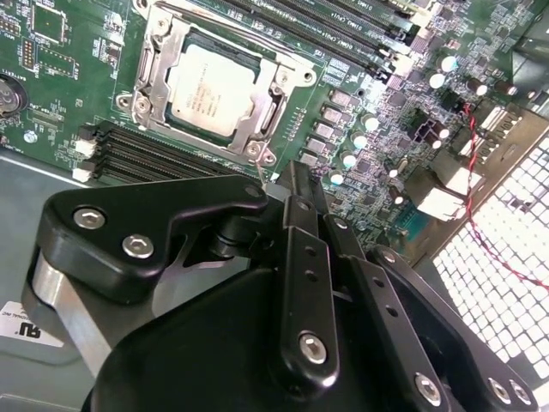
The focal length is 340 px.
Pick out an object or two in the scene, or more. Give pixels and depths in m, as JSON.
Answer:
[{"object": "cpu cover", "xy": [156, 64], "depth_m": 0.184}]

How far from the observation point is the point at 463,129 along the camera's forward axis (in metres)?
0.204

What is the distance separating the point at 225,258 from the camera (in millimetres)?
110

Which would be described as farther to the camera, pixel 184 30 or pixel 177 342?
pixel 184 30

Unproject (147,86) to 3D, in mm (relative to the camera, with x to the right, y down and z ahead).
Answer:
(-71, -67, 191)

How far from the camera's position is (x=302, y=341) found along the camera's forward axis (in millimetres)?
64

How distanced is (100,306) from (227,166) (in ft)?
0.532

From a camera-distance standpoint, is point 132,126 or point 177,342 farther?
point 132,126

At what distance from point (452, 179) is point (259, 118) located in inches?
4.62

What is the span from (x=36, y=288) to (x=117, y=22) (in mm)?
157

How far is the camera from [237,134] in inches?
8.01

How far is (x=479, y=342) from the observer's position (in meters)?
0.091

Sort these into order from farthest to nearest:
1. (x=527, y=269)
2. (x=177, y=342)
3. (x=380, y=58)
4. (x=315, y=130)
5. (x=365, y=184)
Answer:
(x=365, y=184)
(x=315, y=130)
(x=380, y=58)
(x=527, y=269)
(x=177, y=342)

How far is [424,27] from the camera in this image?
16.7 centimetres

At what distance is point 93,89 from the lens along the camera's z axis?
7.80 inches

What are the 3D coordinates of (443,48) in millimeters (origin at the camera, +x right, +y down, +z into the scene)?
(92, -84, 181)

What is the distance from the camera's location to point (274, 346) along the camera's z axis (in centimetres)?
6.4
